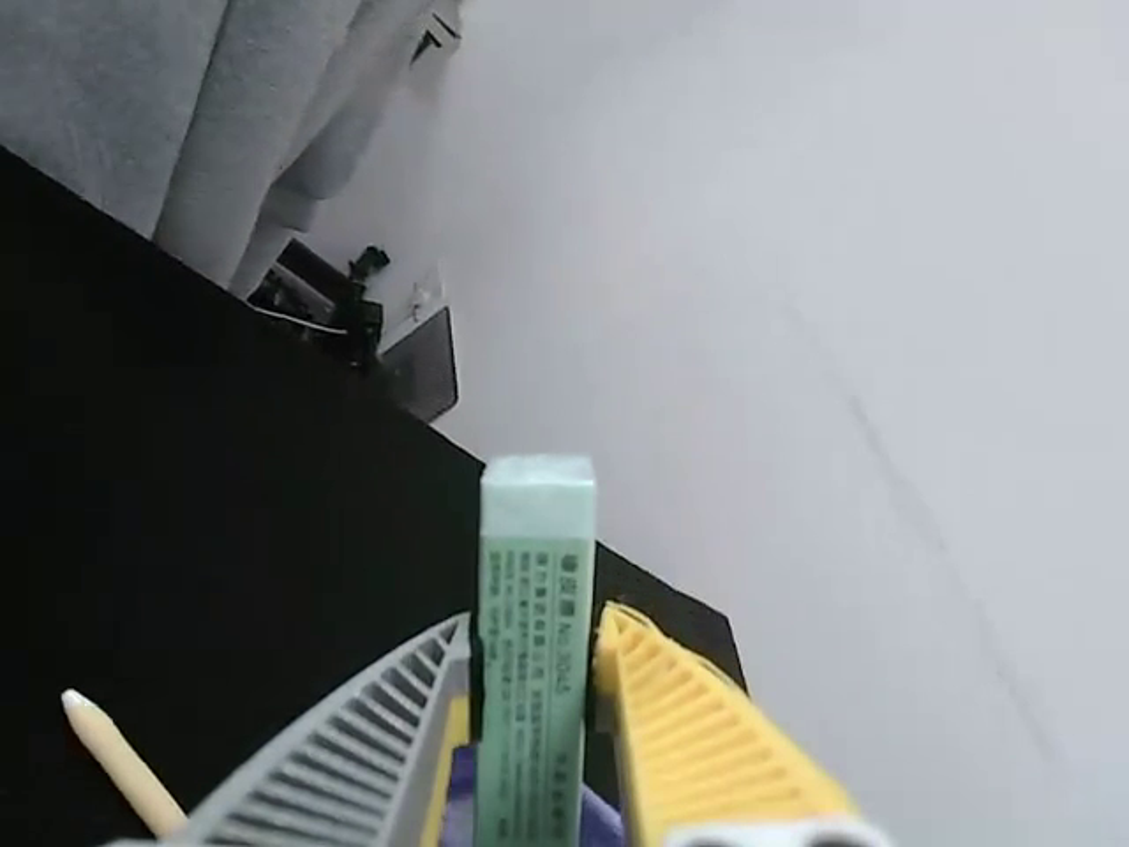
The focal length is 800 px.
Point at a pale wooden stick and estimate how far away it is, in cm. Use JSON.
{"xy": [115, 768], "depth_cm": 28.8}
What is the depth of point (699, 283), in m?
1.007
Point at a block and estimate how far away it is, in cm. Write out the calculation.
Position in the image: (537, 636)
Edges: (481, 649), (588, 652)
Size in the image = sqrt((588 - 481)^2 + (652 - 649)^2) = 107 px
True size ≈ 1.6 cm
Depth = focal length * true size / size in the image = 800 * 1.6 / 107 = 12.0 cm
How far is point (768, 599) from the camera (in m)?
0.784
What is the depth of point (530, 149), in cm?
136.9
